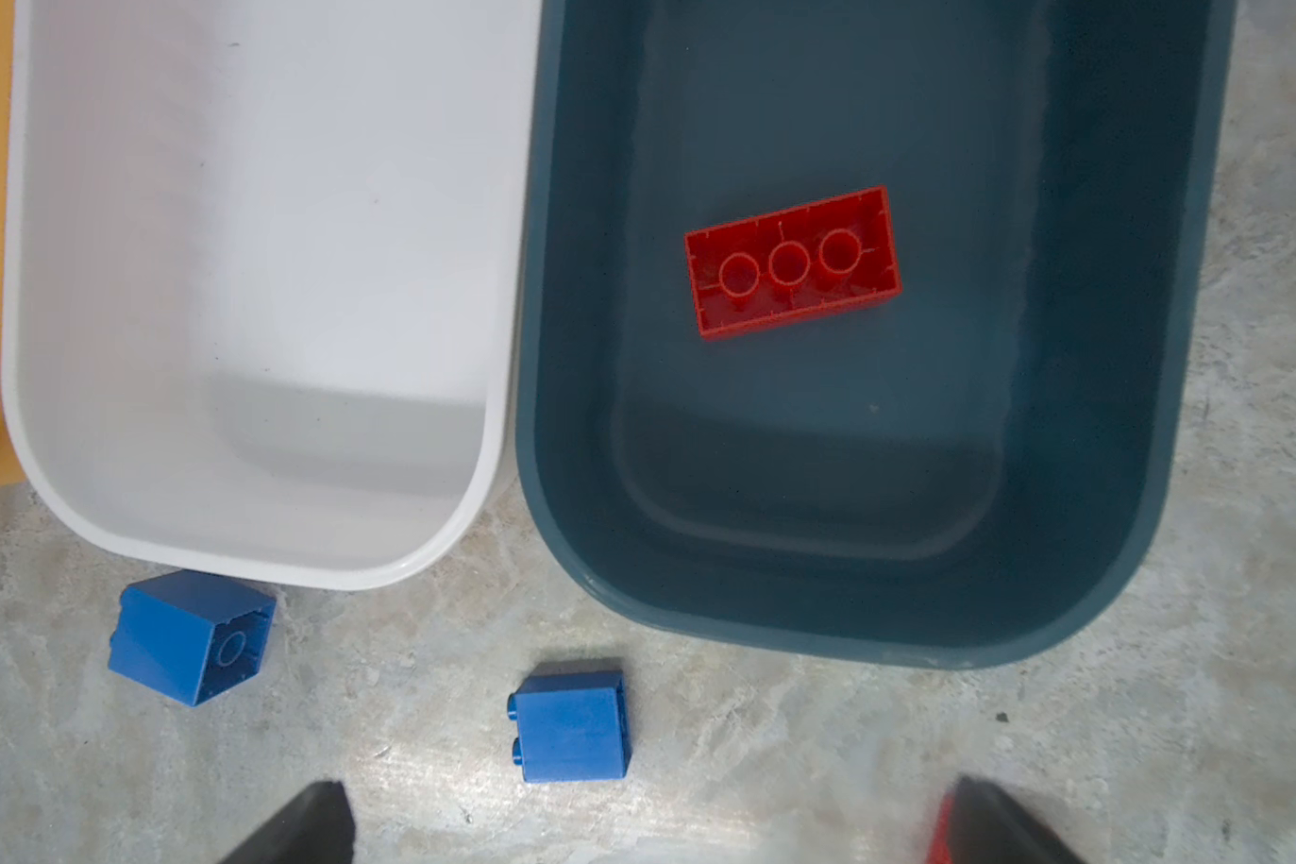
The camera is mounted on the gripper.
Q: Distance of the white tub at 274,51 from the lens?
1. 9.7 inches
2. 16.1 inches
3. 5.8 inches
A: 1. 9.7 inches
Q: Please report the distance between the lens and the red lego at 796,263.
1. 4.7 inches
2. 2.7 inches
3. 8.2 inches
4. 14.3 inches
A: 3. 8.2 inches
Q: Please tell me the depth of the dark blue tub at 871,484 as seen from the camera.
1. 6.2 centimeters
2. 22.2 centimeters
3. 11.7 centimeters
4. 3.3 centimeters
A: 2. 22.2 centimeters
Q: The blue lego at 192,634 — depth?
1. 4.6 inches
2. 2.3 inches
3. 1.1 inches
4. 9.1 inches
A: 4. 9.1 inches
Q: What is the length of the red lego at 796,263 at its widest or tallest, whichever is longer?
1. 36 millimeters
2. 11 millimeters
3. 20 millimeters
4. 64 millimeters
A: 4. 64 millimeters
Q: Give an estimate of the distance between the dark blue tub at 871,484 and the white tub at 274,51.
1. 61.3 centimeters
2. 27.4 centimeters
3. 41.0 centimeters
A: 2. 27.4 centimeters
